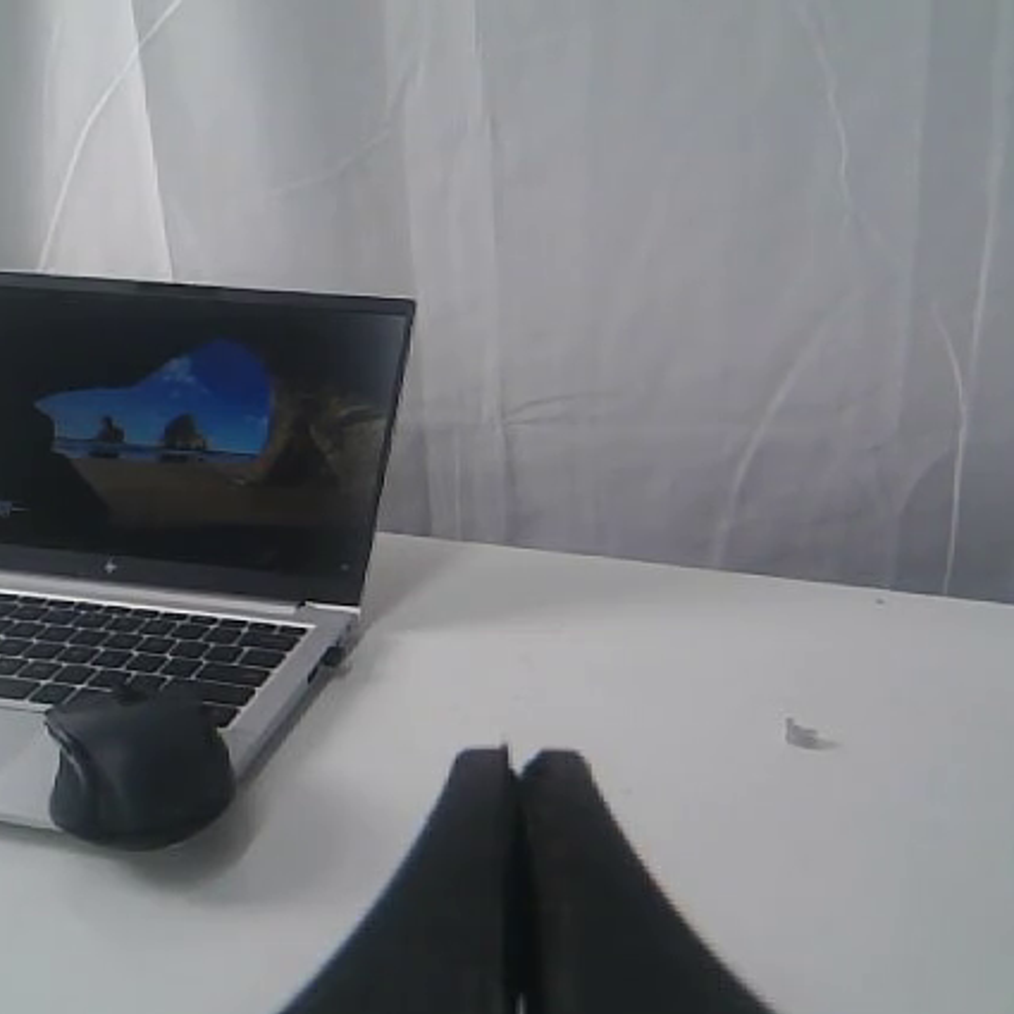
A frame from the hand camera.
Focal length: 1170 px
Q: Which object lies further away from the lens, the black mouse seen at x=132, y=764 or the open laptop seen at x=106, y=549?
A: The open laptop
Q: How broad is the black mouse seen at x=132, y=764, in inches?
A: Approximately 2.7in
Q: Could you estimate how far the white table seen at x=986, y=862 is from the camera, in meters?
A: Approximately 0.478m
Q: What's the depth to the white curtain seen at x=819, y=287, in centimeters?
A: Approximately 76.8cm
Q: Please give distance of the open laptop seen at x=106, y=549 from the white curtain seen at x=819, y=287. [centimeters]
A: Approximately 47.6cm
